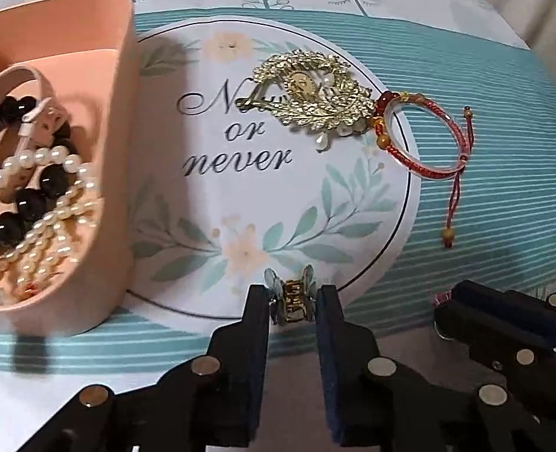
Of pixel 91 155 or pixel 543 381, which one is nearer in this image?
pixel 543 381

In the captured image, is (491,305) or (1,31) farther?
(1,31)

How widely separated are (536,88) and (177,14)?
0.321m

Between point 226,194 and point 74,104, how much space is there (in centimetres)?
10.5

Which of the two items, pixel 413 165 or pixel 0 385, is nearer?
pixel 0 385

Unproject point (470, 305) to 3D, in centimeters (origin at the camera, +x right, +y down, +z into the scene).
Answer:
(8.1, 3.4, 13.6)

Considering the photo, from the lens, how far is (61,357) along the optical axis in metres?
0.124

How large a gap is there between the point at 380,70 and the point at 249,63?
89 millimetres

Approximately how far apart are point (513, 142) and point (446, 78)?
6.9 centimetres

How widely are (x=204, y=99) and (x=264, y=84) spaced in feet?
0.119

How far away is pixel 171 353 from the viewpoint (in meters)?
0.134

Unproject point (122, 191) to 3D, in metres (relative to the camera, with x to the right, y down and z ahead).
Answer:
(-0.063, -0.013, 0.137)

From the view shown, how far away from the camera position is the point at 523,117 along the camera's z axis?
235mm

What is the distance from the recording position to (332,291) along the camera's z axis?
0.118m

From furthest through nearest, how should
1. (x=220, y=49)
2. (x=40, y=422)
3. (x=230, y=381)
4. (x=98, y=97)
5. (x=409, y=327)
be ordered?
(x=220, y=49) → (x=98, y=97) → (x=409, y=327) → (x=40, y=422) → (x=230, y=381)

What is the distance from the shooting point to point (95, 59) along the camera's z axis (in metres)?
0.189

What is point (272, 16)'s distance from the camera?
23.2cm

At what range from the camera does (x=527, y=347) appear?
107 millimetres

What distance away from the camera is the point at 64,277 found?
9.3 cm

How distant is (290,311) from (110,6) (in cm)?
18.7

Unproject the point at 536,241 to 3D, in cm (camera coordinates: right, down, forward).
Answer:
(16.0, 1.2, 18.5)

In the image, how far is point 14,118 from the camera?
156 mm

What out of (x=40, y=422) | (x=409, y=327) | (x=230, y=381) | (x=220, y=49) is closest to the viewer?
(x=230, y=381)
